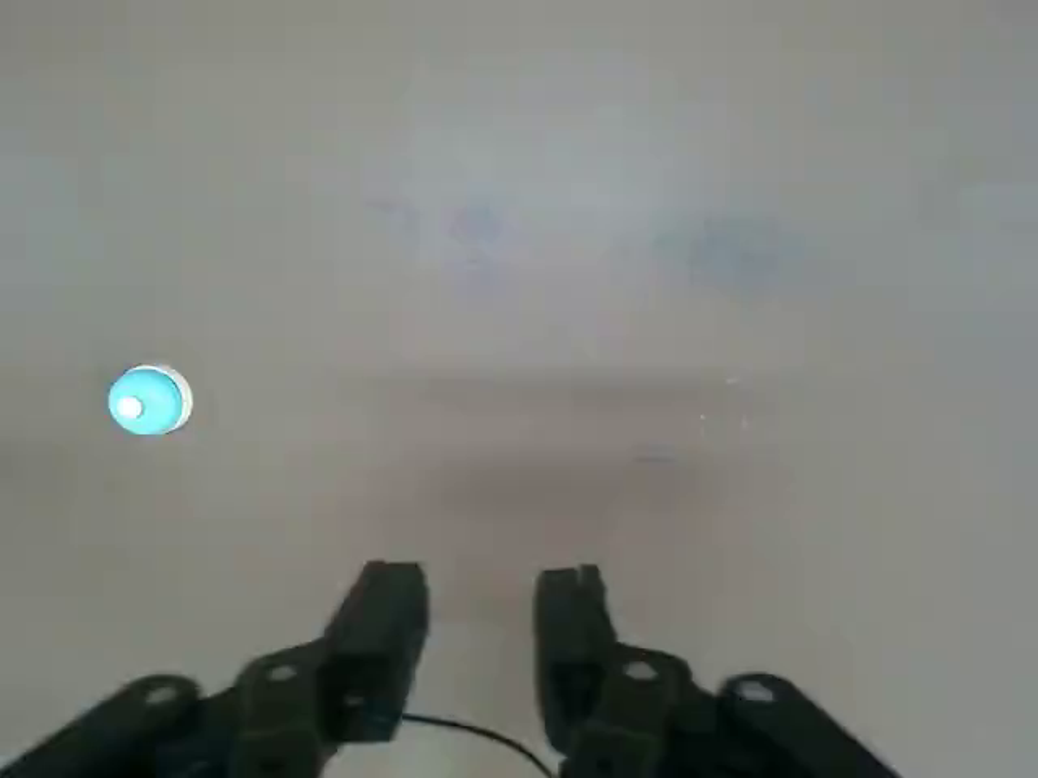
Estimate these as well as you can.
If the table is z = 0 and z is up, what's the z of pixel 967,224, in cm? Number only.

0.0

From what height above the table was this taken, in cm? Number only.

55.0

